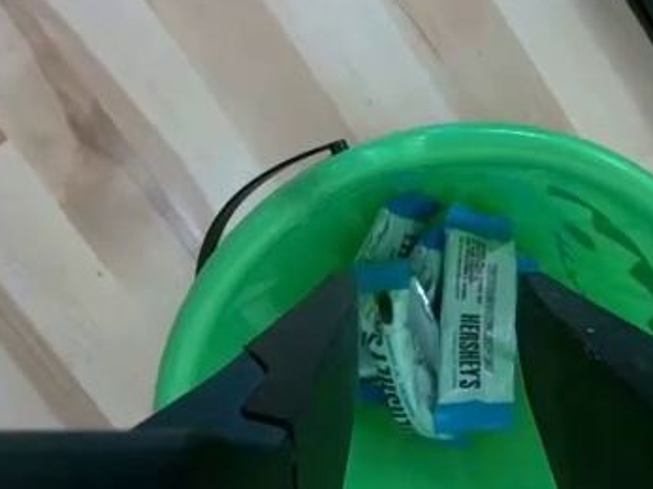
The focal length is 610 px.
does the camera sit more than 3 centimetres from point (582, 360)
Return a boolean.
true
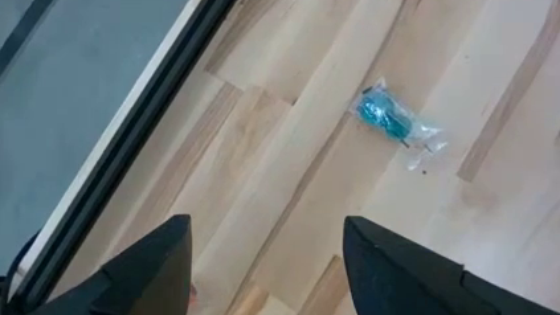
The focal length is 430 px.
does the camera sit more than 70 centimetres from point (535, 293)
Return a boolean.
false
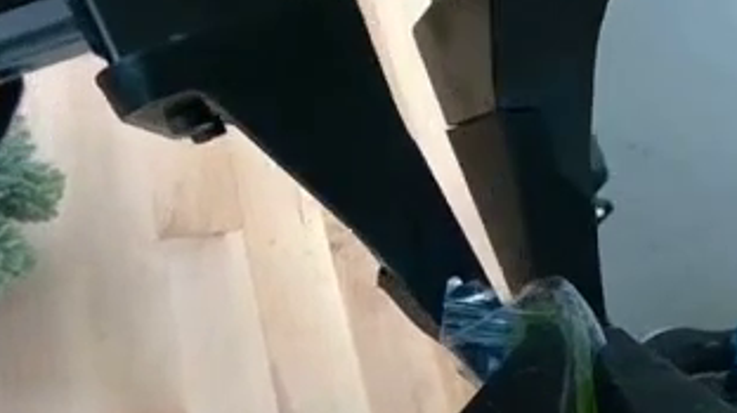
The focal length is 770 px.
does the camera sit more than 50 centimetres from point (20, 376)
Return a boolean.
false
